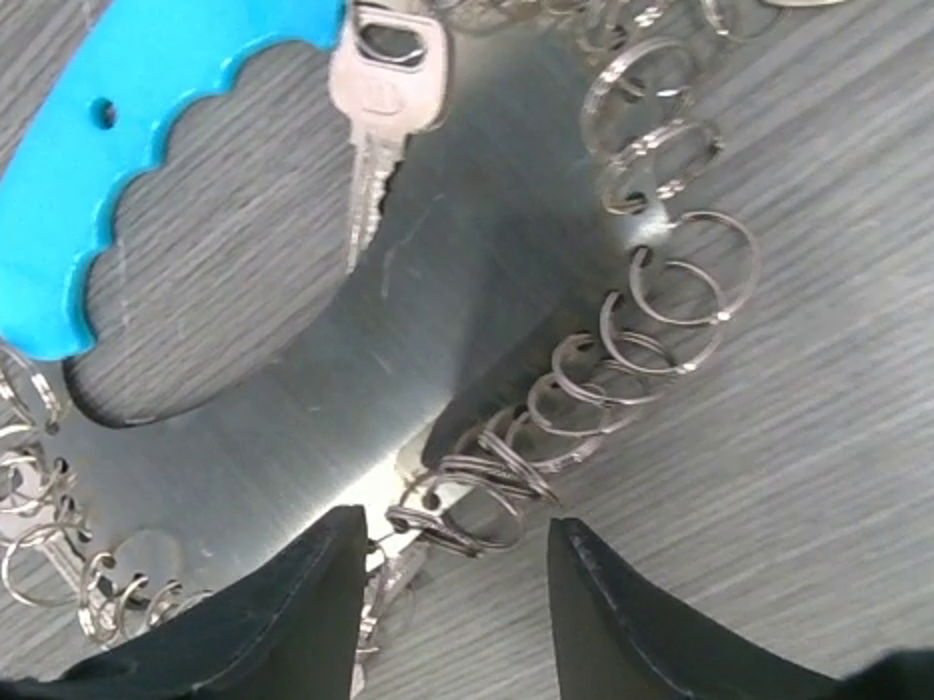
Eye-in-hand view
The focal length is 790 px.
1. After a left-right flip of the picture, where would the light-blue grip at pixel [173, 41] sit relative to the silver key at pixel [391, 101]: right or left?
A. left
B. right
B
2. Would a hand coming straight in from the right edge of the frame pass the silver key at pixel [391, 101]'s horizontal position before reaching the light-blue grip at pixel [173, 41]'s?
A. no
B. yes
B
